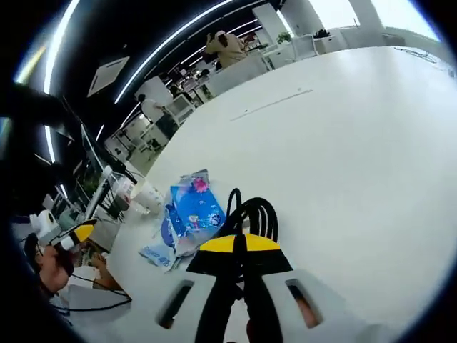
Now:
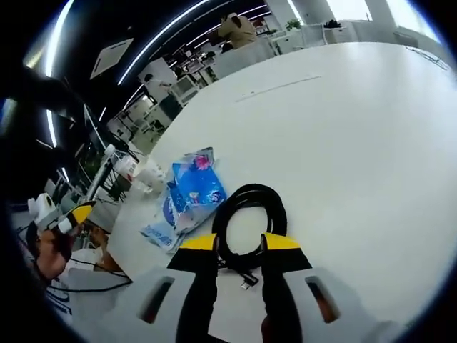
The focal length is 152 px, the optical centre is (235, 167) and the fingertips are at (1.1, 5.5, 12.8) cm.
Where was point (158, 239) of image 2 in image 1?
[156, 260]
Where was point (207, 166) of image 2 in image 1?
[206, 189]
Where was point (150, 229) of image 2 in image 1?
[149, 250]
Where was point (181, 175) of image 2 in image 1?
[180, 198]
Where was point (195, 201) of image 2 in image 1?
[195, 225]
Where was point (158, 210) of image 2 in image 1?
[156, 231]
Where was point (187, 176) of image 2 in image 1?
[186, 198]
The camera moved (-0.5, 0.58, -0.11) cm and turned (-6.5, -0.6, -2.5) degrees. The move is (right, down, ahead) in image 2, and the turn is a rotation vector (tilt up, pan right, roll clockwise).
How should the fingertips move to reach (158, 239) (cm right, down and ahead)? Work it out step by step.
Match in image 1: (156, 260)
Lens distortion: too large to triangulate
Estimated depth ≈ 21.3 cm
Right of the camera ≈ -13.3 cm
Down from the camera ≈ 12.4 cm
Offset = (right, down, depth) - fingertips = (-13.3, 12.4, 21.3) - (1.1, 5.5, 12.8) = (-14.4, 6.9, 8.5) cm
Would the fingertips close on that exact spot? no
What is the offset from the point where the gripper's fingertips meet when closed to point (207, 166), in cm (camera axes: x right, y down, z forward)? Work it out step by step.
Match in image 1: (206, 189)
Lens distortion: small
Corrected for the turn = (206, 189) rotated by (6.5, 0.6, 2.5) degrees = (207, 170)
Shift in y = 170 - 166 = 4 px, too small to triangulate
Estimated depth ≈ 28.2 cm
Right of the camera = (x - centre x) * depth / focal length = (207 - 235) * 28.2 / 152 = -5.2 cm
Down from the camera = (y - centre y) * depth / focal length = (166 - 167) * 28.2 / 152 = -0.2 cm
Offset = (right, down, depth) - fingertips = (-5.2, -0.2, 28.2) - (1.1, 5.5, 12.8) = (-6.3, -5.7, 15.4) cm
Would the fingertips close on that exact spot? no
